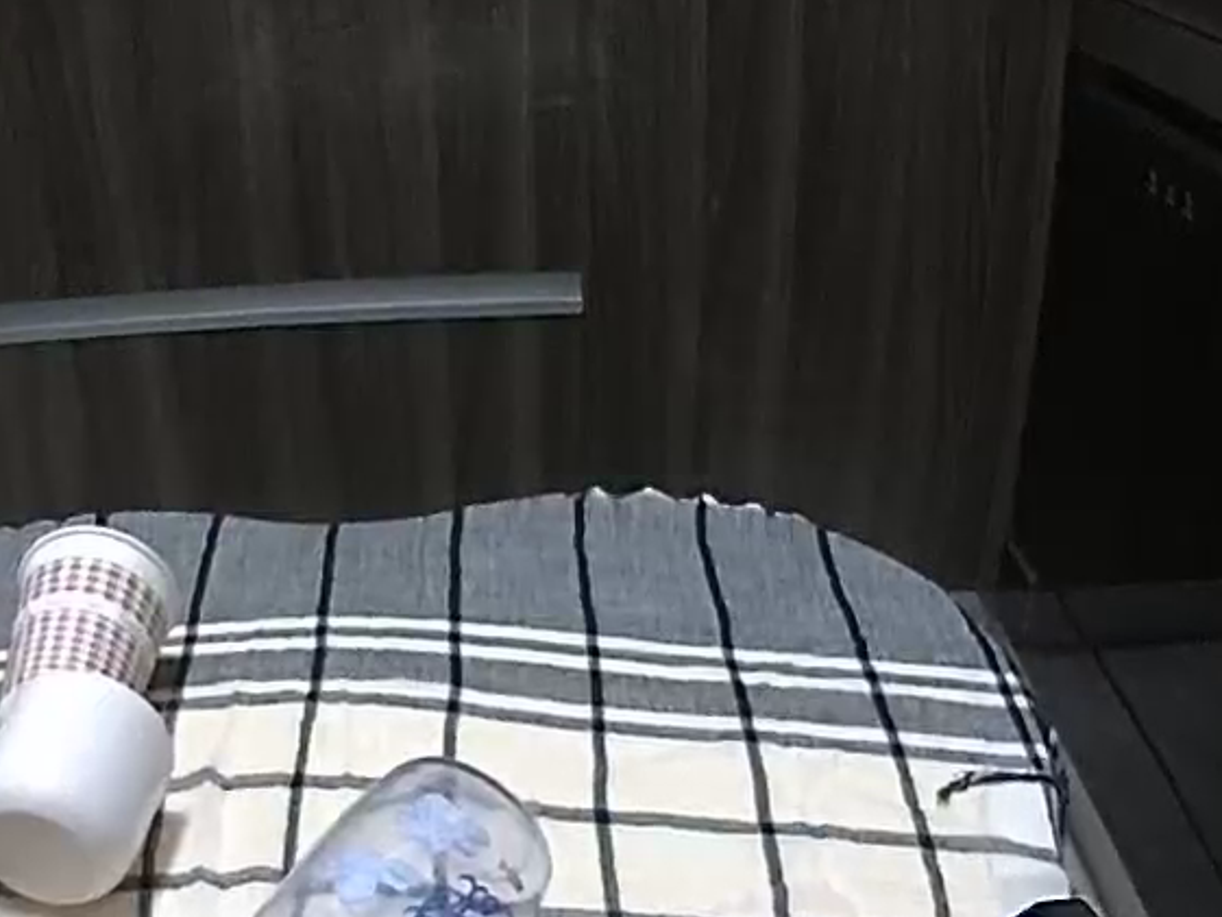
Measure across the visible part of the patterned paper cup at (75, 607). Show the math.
Actual size ≈ 6.5 cm
Endpoints: (17, 606), (171, 611)
Size in the image = √((171 - 17)² + (611 - 606)²) = 154 px
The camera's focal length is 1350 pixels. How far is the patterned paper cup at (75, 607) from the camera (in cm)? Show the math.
Distance from the camera = focal length × actual size / size in the image = 1350 × 6.5 / 154 = 57.0 cm
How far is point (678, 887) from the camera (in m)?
0.461
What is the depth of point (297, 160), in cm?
105.6
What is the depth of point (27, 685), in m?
0.475
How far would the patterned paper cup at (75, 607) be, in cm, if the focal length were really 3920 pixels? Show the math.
Distance from the camera = focal length × actual size / size in the image = 3920 × 6.5 / 154 = 165.5 cm
